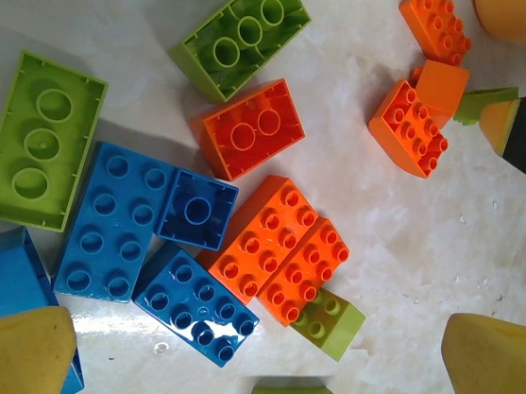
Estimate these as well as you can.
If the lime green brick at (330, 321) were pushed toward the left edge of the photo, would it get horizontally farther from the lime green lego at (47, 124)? no
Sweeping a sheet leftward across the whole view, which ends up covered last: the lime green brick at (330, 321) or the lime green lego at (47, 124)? the lime green lego
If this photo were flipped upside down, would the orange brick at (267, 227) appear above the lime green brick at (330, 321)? no
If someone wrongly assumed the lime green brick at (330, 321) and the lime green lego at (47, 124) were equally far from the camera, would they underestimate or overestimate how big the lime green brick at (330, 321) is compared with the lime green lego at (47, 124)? underestimate
